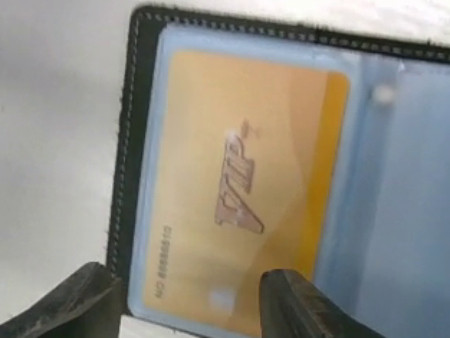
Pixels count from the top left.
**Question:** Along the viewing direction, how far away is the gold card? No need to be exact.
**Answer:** Roughly 7 inches from the viewpoint.

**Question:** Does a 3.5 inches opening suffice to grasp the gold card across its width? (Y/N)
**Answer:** Y

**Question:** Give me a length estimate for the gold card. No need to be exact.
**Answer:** I'd say 3 inches.

